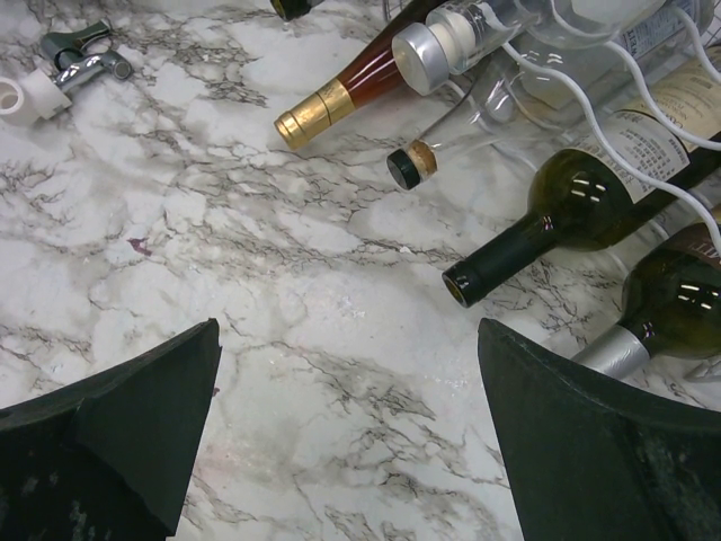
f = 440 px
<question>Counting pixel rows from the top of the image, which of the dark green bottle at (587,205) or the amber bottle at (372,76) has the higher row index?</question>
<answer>the dark green bottle</answer>
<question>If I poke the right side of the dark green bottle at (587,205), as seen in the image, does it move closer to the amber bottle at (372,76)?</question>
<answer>yes</answer>
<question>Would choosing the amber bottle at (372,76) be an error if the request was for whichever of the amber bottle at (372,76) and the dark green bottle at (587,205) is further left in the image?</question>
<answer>no</answer>
